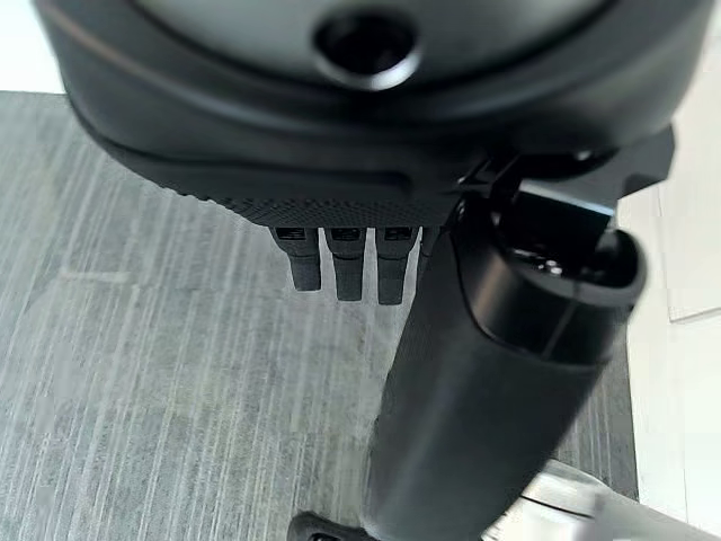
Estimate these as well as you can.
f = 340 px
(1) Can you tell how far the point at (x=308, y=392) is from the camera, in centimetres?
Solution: 58.6 centimetres.
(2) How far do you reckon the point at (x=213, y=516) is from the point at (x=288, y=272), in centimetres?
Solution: 41.9 centimetres.
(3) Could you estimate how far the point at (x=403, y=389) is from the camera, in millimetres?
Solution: 75 millimetres.
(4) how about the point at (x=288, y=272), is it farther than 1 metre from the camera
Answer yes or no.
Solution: No.
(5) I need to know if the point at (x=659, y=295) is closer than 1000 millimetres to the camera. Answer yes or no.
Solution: Yes.
